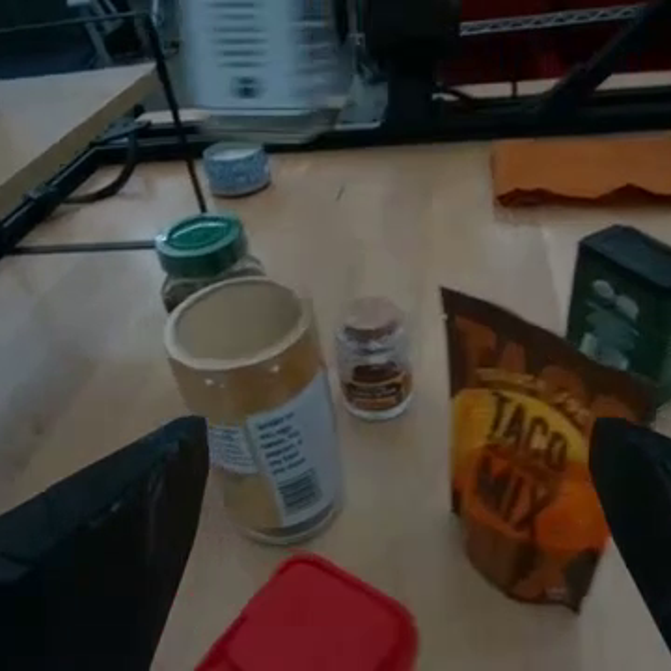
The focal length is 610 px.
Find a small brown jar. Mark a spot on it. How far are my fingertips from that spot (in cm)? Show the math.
Where the fingertips would meet: at (402, 448), depth ≈ 11.0 cm
Small brown jar: at (375, 355), depth ≈ 31.5 cm
Ahead = object depth − fingertip depth = 31.5 − 11.0 = 20.5 cm
Right of the fingertips ≈ 0.5 cm
Down from the fingertips ≈ -1.3 cm
Total distance = √(ahead² + right² + down²) = √(20.5² + 0.5² + (-1.3)²) = 20.5 cm
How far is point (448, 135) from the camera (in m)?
0.638
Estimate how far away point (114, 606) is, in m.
0.074
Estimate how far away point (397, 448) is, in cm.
32.2
